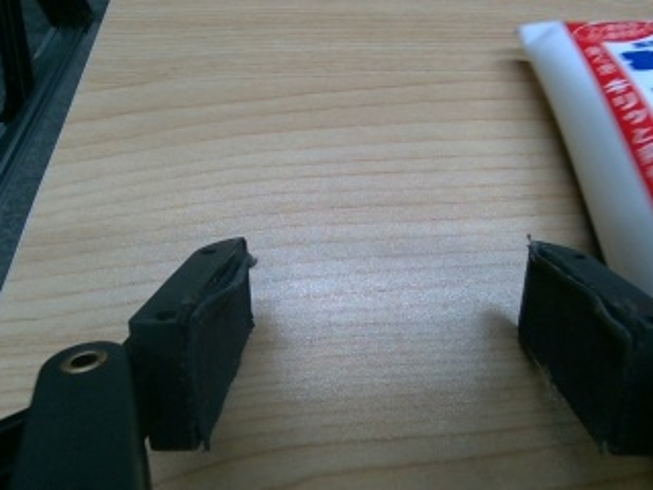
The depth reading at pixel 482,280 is 4.3 in.
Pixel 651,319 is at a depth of 2.4 in.
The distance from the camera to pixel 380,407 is 3.8 in.
